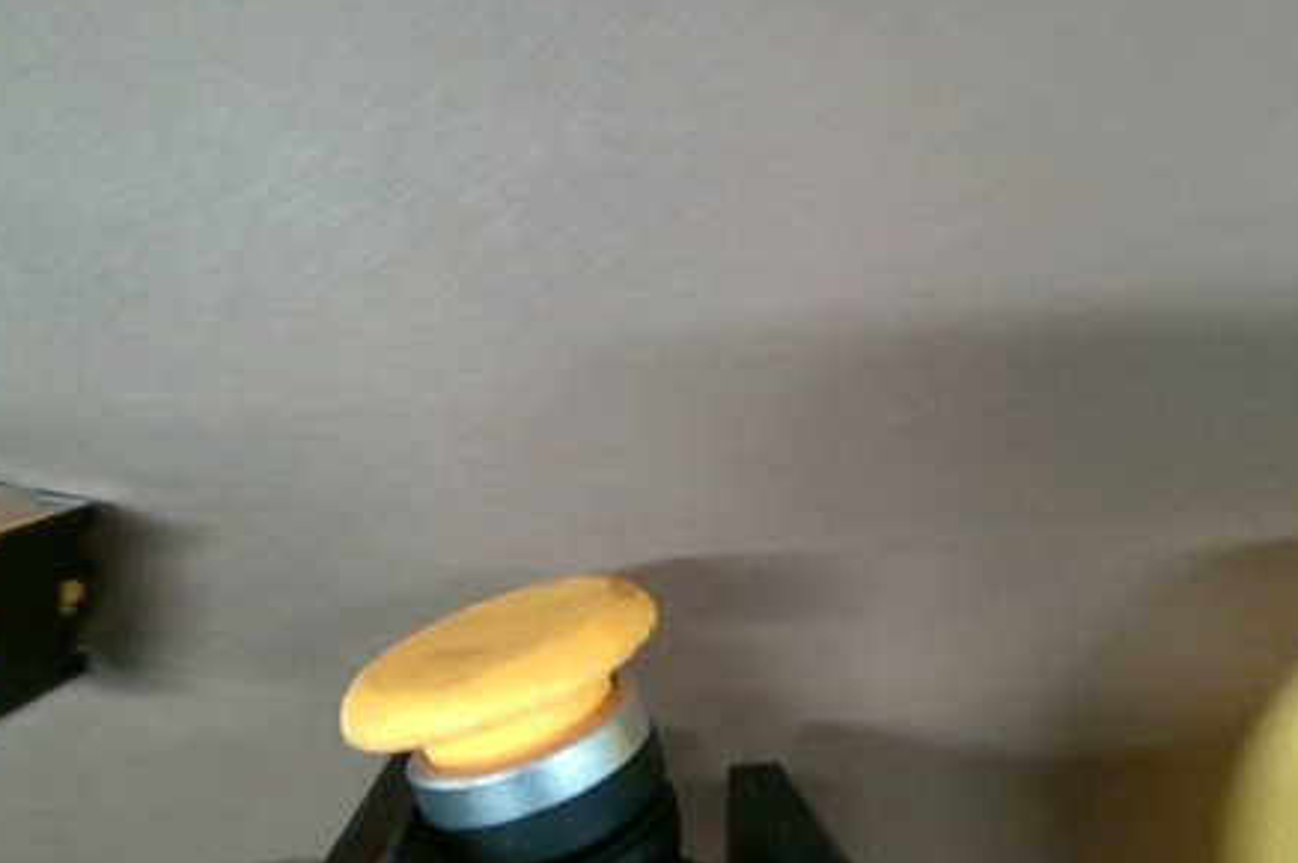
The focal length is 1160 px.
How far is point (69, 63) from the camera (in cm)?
17.8
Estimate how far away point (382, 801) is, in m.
0.140
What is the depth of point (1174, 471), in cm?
15.9
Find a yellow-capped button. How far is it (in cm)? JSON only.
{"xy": [489, 688], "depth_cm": 13.2}
